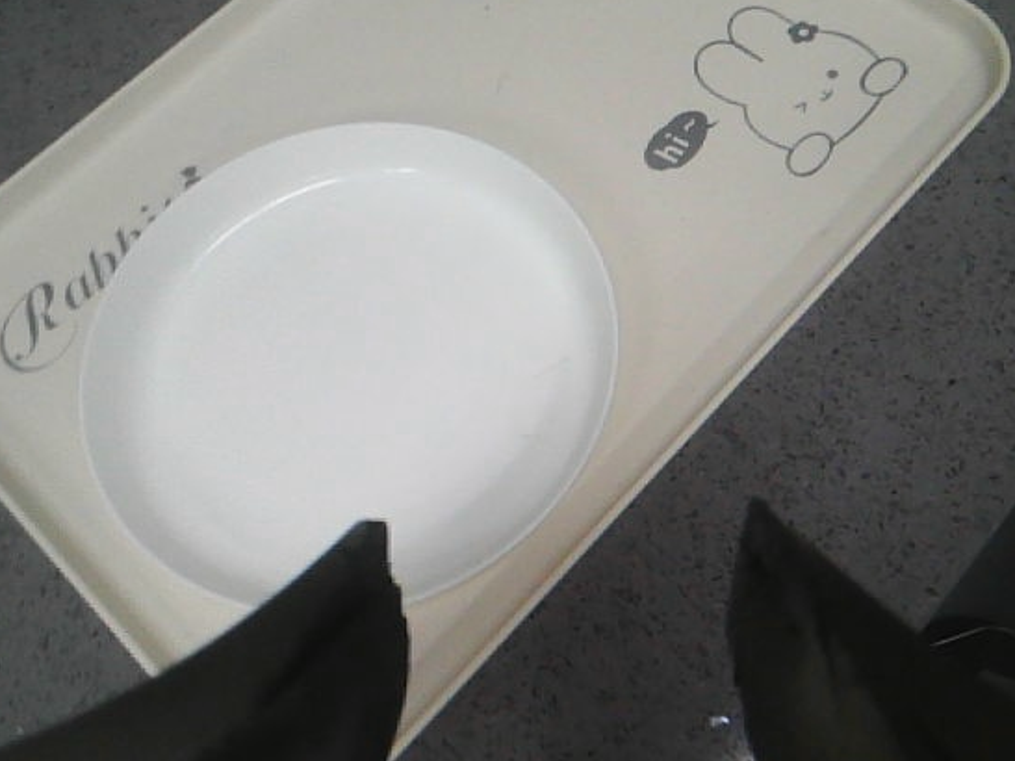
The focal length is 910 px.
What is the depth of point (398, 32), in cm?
38.4
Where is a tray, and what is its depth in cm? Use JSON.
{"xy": [732, 127], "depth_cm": 35.4}
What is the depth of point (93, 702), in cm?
29.3
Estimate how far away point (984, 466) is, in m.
0.299
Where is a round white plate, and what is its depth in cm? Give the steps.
Location: (364, 327)
Edge pixels: (84, 368), (615, 356)
Apparent span = √((615 - 84)² + (368 - 356)²) = 531 px
Real span ≈ 18.3 cm
Distance = focal length · real span / apparent span = 910 · 18.3 / 531 = 31.4 cm
